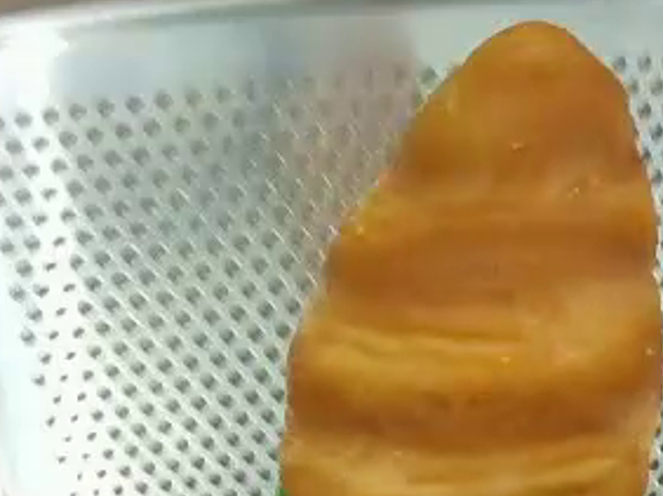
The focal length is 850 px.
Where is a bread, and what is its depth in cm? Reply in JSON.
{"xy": [478, 360], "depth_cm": 10.4}
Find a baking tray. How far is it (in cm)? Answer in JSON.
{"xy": [121, 179], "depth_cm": 22.3}
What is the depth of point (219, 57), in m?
0.22
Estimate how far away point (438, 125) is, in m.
0.11
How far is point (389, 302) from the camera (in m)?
0.11
